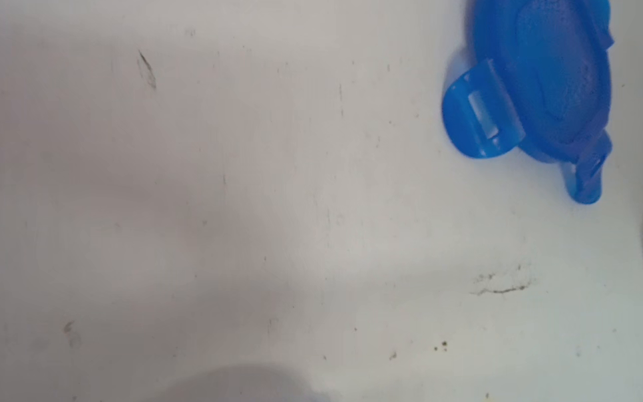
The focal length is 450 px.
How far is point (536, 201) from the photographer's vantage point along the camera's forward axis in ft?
0.713

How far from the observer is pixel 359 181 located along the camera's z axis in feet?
0.532

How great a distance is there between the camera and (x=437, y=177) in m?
0.184

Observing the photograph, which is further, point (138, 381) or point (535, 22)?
point (535, 22)

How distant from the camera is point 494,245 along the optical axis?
0.199m

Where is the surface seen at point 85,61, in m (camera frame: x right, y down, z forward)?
(-0.064, -0.035, 0.111)

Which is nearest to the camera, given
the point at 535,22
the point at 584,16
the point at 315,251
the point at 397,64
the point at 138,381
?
the point at 138,381

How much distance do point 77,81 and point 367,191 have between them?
100mm

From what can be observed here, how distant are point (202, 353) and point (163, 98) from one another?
0.070 metres

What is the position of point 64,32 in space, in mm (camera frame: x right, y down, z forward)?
(-69, -42, 108)

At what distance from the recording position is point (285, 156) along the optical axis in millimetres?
145

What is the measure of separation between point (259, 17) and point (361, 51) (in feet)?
0.136

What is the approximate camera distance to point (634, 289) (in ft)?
0.837

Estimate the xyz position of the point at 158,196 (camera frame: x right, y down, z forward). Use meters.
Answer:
(-0.046, -0.001, 0.120)

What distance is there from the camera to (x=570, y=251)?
0.748 feet

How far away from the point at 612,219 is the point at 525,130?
85mm

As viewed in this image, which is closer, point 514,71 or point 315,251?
point 315,251

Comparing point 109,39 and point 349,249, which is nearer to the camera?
point 109,39

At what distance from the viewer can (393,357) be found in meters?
0.164

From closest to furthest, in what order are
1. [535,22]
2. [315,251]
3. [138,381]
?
[138,381], [315,251], [535,22]

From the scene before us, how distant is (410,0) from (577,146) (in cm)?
9.6

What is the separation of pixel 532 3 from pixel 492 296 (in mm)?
116

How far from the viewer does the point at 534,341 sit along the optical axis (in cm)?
20.7
